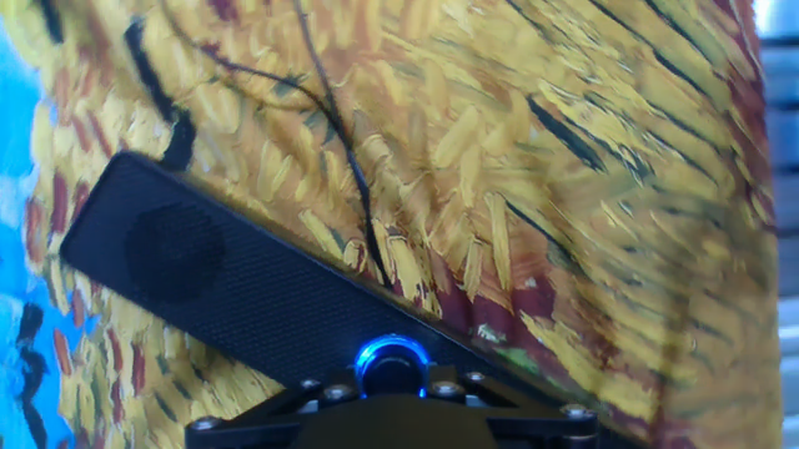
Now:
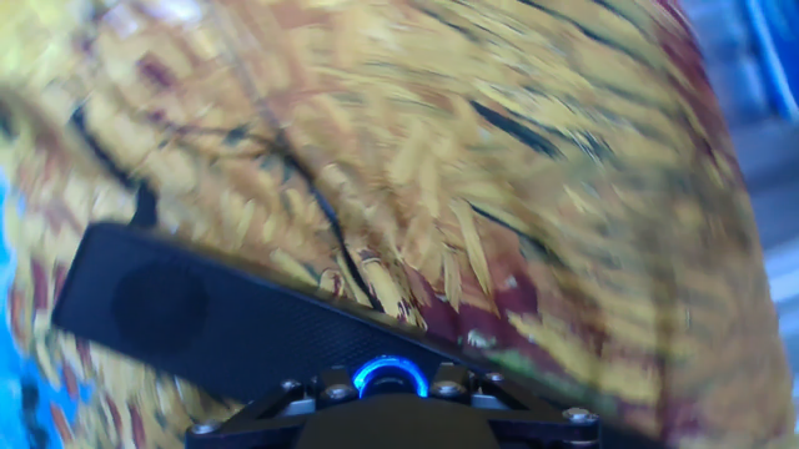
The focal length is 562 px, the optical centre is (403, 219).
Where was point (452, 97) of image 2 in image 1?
[510, 91]
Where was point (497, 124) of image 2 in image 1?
[548, 125]
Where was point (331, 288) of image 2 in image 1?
[354, 259]
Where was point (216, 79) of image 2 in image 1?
[280, 22]
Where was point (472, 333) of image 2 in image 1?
[483, 326]
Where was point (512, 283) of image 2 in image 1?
[531, 285]
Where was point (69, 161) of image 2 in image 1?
[111, 79]
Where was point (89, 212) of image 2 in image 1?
[121, 137]
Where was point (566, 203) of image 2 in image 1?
[599, 216]
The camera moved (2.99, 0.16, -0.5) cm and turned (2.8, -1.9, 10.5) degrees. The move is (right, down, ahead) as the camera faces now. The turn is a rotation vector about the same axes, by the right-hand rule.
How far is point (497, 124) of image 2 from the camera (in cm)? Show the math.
In image 1: (548, 125)
Lens distortion: small
With the camera's turn undone = (548, 125) rotated by (-2.8, 1.9, -10.5) degrees = (550, 126)
Disparity in x = 550 - 497 = 53 px
Pixels from centre = 550 - 403 = 147 px
Depth = (focal length * move right - pixels from centre * move ahead) / disparity = (562 * 2.99 - 147 * (-0.5)) / 53 = (1680.38 - (-73.5)) / 53 = 1753.88 / 53 = 33.1 cm
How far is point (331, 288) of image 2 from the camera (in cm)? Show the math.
In image 1: (354, 259)
Lens distortion: small
With the camera's turn undone = (354, 259) rotated by (-2.8, 1.9, -10.5) degrees = (383, 293)
Disparity in x = 383 - 331 = 52 px
Pixels from centre = 383 - 403 = -20 px
Depth = (focal length * move right - pixels from centre * move ahead) / disparity = (562 * 2.99 - (-20) * (-0.5)) / 52 = (1680.38 - 10) / 52 = 1670.38 / 52 = 32.1 cm
